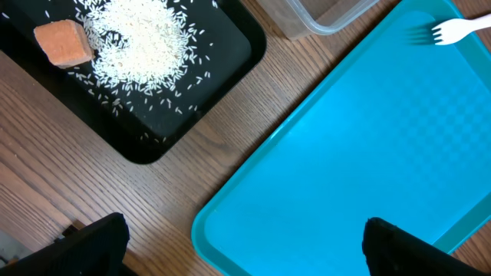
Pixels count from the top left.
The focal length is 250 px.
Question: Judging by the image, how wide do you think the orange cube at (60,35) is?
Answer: About 3.9 centimeters.

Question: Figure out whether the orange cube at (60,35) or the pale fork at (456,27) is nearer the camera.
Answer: Should be the orange cube.

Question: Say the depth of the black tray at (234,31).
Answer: The black tray at (234,31) sits about 27.0 centimeters away.

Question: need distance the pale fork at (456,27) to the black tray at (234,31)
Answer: Just about 24.3 centimeters.

